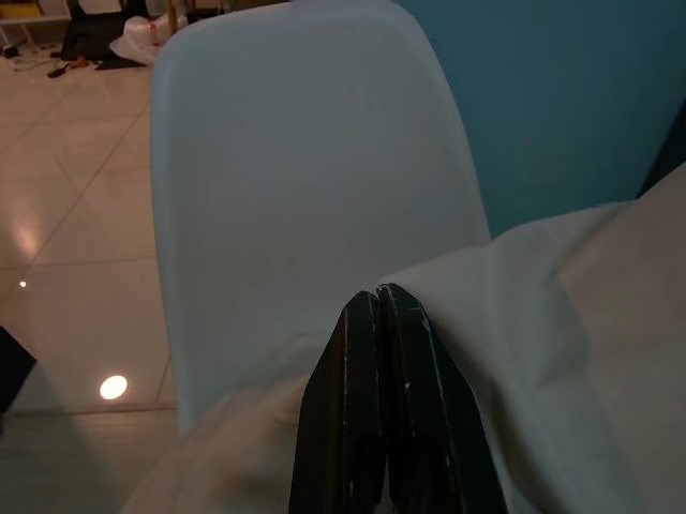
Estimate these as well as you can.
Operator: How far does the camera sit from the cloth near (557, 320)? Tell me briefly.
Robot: Maybe 0.109 m.
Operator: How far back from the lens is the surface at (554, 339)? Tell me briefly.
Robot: The depth is 0.105 m.
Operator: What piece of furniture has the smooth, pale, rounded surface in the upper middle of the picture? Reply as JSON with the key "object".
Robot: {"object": "chair"}
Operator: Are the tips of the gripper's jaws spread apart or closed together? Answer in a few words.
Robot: closed together
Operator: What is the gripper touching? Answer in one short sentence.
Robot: The gripper is touching a white cloth.
